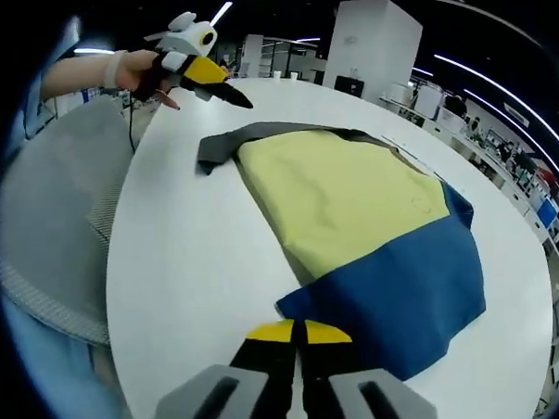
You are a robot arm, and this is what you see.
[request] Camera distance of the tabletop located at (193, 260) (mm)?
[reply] About 138 millimeters
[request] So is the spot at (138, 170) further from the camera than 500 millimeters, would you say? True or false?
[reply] False
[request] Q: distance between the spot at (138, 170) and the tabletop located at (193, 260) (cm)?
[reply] About 20.0 centimeters
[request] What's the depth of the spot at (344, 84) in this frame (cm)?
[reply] About 217.9 centimeters
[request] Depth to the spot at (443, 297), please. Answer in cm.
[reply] About 10.6 centimeters
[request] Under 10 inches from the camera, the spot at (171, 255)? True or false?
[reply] True
